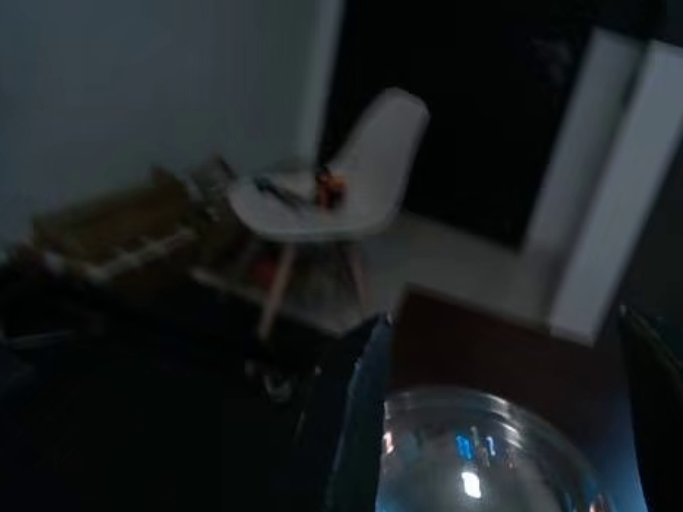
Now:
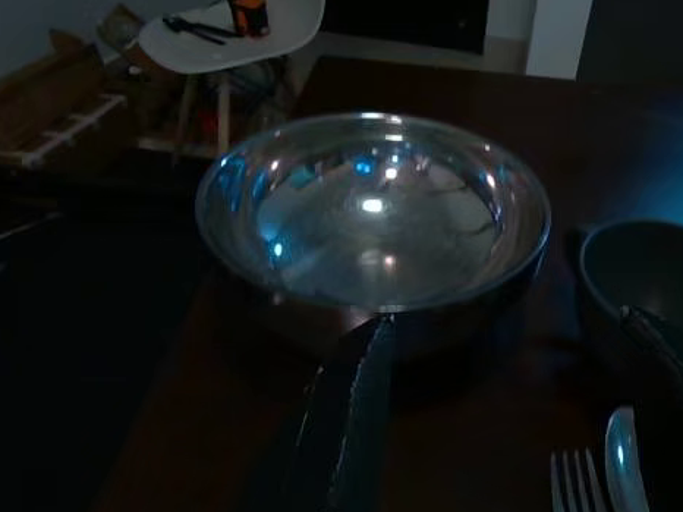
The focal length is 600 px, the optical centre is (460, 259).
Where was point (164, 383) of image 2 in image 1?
out of view
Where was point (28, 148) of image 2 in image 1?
[96, 261]
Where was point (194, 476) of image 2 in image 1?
out of view
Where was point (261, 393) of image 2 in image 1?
out of view
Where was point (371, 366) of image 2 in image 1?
on the gripper
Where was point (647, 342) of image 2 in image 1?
on the gripper
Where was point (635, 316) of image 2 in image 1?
on the gripper
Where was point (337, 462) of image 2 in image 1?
on the gripper
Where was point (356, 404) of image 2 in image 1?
on the gripper
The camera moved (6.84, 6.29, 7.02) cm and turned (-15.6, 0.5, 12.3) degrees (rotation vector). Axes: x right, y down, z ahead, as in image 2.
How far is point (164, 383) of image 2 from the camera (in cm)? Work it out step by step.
Match in image 1: out of view, so can't triangulate
Depth ~ 28.8 cm
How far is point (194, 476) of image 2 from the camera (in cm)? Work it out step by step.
Match in image 1: out of view, so can't triangulate
Depth ~ 25.2 cm
